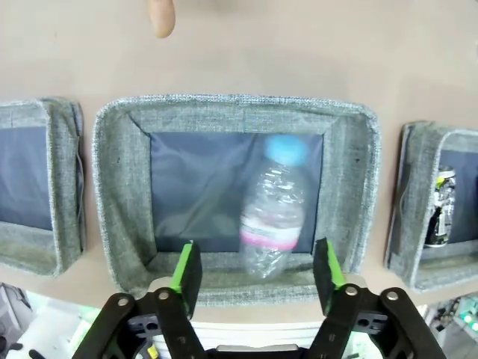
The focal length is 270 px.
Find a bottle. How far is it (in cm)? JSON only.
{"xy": [272, 217], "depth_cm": 28.2}
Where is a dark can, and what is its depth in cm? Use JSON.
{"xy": [438, 231], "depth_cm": 30.9}
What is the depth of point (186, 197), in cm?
32.9
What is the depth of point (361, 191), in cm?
28.6
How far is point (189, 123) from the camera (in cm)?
30.6
